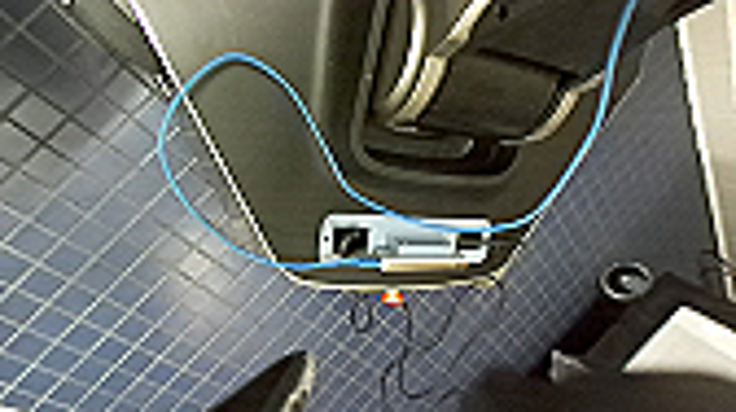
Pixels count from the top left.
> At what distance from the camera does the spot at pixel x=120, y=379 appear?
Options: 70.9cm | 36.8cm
70.9cm
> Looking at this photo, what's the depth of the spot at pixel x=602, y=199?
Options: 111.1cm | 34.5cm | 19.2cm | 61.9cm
111.1cm
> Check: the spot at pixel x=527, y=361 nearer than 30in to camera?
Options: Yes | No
No
